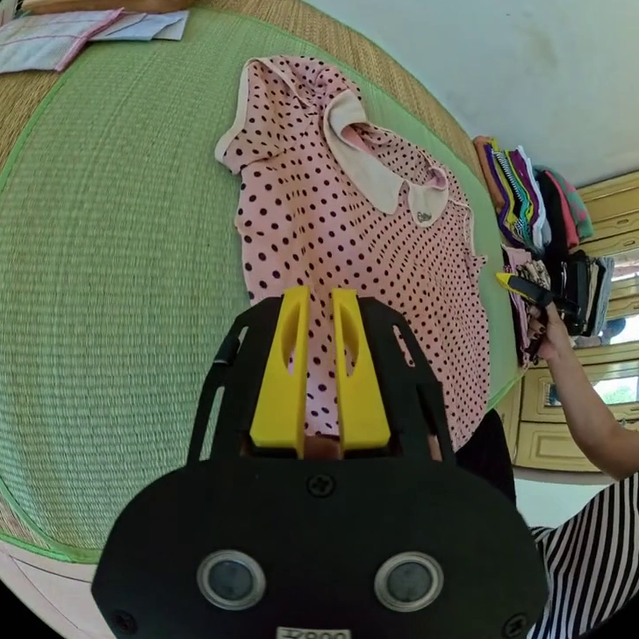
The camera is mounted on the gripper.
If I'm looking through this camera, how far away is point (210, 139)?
approximately 21.6 centimetres
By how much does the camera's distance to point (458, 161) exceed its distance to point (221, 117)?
approximately 42.3 centimetres
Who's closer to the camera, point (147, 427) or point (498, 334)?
point (147, 427)
